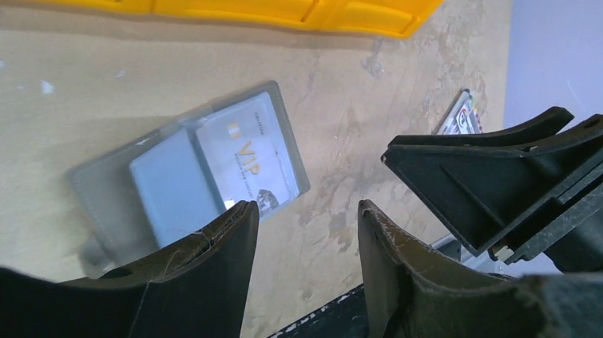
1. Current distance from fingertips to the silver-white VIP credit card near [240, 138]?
about 12.5 cm
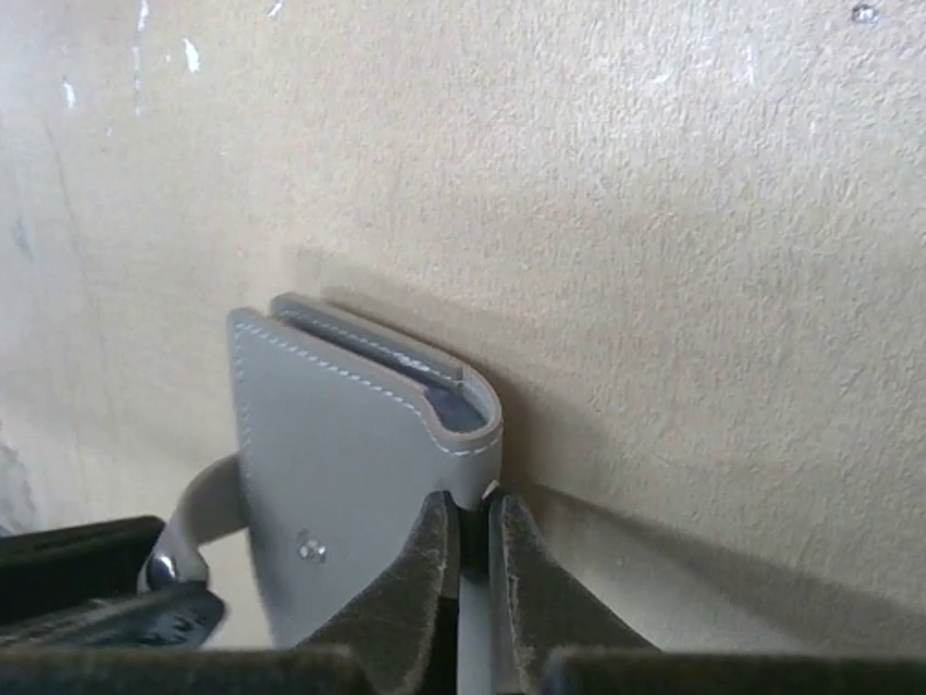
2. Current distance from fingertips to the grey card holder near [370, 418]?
about 2.7 cm
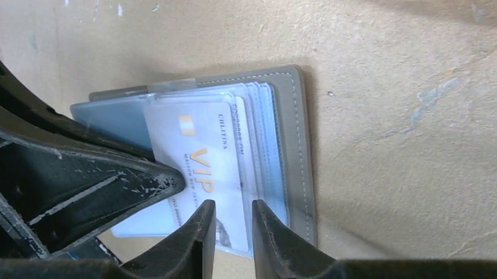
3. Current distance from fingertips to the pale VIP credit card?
about 4.9 cm
